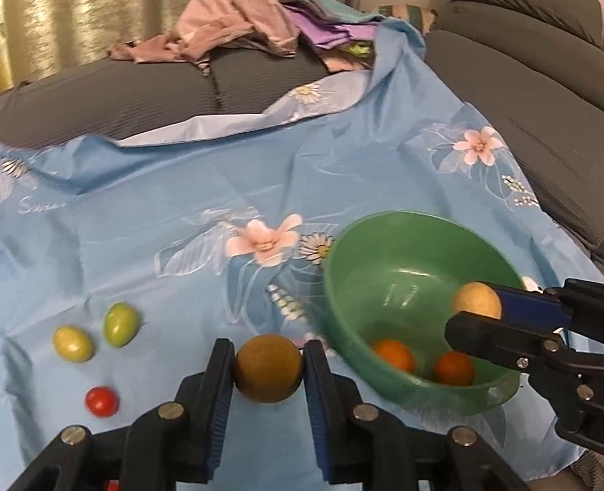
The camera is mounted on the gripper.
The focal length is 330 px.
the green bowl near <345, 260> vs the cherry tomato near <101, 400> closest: The cherry tomato
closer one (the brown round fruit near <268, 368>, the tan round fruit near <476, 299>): The brown round fruit
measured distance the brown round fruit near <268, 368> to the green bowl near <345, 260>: 0.22 m
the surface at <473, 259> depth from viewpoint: 0.33 m
